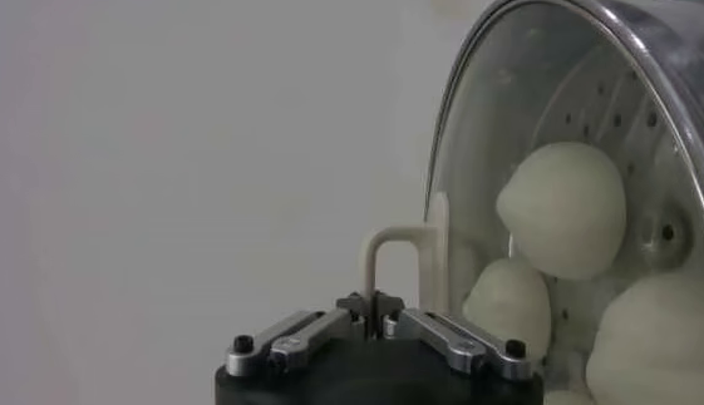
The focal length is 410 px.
Has the spot at <413, 60> got more than 200 millimeters of space between it and the camera? Answer yes or no.
yes
What's the z-distance of the spot at <400, 132> from the camera? Reply in plain English.
I'd estimate 519 millimeters.
Looking at this photo, what's the depth of the spot at <279, 310>? Reply in plain English.
About 503 millimeters.
